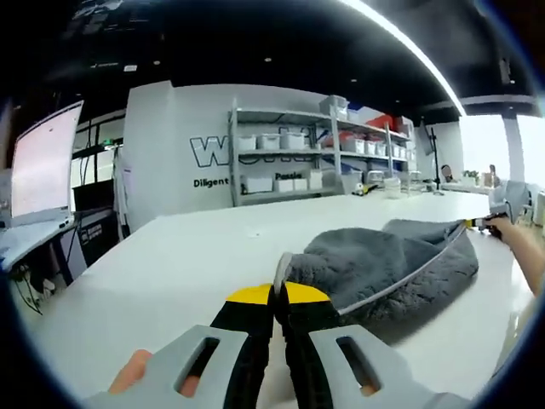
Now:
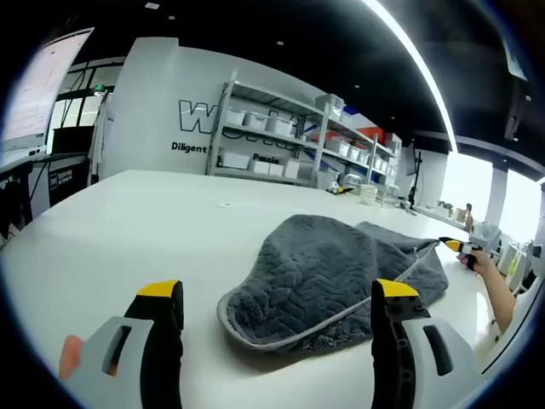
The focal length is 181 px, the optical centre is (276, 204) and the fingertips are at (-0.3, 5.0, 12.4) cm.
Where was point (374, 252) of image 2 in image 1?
[401, 251]
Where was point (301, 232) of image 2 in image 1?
[332, 246]
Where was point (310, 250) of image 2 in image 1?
[342, 261]
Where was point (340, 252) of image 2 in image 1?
[368, 258]
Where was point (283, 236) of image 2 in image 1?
[314, 253]
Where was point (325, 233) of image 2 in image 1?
[354, 243]
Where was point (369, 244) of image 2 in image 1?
[396, 242]
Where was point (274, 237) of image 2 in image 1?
[304, 257]
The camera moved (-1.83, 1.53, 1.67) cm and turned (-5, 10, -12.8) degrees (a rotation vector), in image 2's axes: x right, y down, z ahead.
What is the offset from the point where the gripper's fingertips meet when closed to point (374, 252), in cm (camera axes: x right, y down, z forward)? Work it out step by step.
In image 1: (401, 251)
Lens distortion: too large to triangulate
Estimated depth ≈ 25.5 cm
Right of the camera ≈ 15.9 cm
Down from the camera ≈ 7.8 cm
From the fingertips = (right, down, depth) - fingertips = (15.9, 7.8, 25.5) - (-0.3, 5.0, 12.4) = (16.2, 2.8, 13.1) cm
Between the fingers? no
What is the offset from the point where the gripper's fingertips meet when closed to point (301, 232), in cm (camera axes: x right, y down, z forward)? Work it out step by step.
In image 1: (332, 246)
Lens distortion: too large to triangulate
Estimated depth ≈ 32.4 cm
Right of the camera ≈ 4.7 cm
Down from the camera ≈ 5.1 cm
From the fingertips = (right, down, depth) - fingertips = (4.7, 5.1, 32.4) - (-0.3, 5.0, 12.4) = (5.0, 0.1, 20.0) cm
Between the fingers? no
